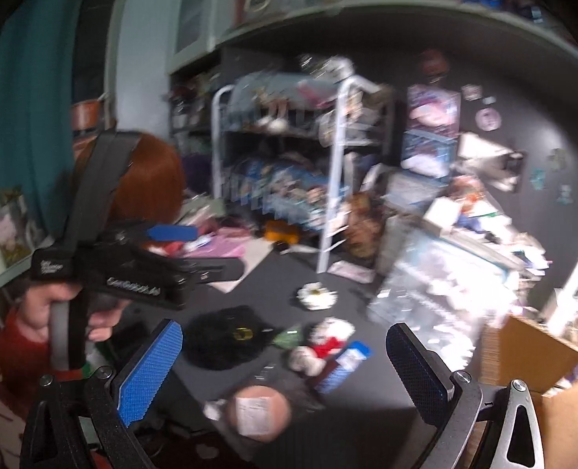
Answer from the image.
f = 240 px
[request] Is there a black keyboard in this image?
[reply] no
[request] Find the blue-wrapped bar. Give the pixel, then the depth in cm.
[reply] (x=344, y=365), 28 centimetres
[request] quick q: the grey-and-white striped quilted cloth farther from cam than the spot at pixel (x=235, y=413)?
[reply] This image doesn't seem to have a grey-and-white striped quilted cloth in it.
